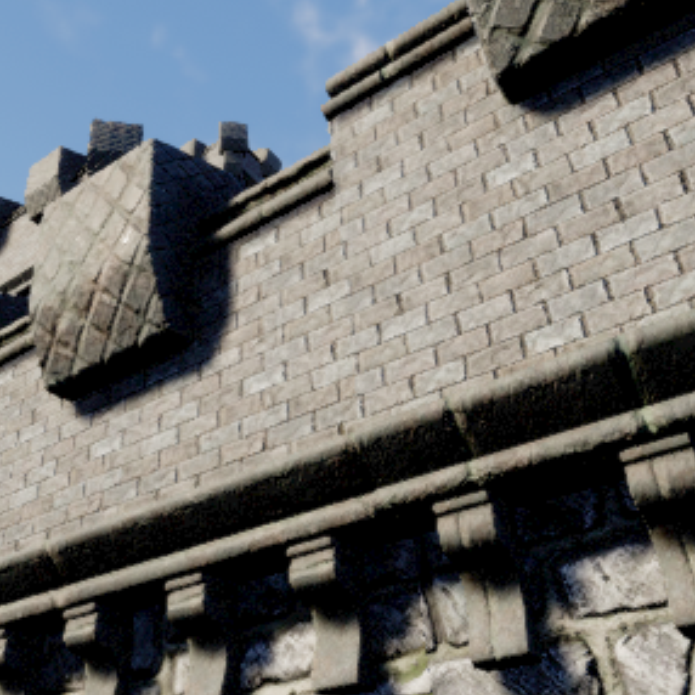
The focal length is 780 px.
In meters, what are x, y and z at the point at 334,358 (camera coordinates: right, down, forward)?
(-0.10, 0.09, 4.98)

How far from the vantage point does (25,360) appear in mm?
6985

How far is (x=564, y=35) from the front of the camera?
4.73 metres

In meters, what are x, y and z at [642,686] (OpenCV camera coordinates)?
(1.39, 1.61, 3.65)

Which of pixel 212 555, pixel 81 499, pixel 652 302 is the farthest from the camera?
pixel 81 499

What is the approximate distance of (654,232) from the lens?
4158 mm

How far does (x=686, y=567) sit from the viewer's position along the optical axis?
368 cm

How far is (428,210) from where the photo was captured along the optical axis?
5.07 metres

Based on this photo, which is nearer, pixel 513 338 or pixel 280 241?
pixel 513 338

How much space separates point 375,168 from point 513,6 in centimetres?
129

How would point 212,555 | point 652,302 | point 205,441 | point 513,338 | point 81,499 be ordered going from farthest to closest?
point 81,499 → point 205,441 → point 212,555 → point 513,338 → point 652,302

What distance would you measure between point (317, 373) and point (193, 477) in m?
1.13

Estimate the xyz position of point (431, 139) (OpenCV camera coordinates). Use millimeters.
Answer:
(537, -1355, 5349)

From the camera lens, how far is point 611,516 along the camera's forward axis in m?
4.10

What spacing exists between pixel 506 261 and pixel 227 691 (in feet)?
10.3

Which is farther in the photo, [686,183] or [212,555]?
[212,555]

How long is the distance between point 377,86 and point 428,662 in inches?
156

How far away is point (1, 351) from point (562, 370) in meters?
5.33

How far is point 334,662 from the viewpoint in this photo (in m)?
4.36

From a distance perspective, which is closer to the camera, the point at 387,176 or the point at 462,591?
the point at 462,591

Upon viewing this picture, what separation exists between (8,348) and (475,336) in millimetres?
4672

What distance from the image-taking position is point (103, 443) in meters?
5.85

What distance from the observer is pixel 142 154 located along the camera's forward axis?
637cm
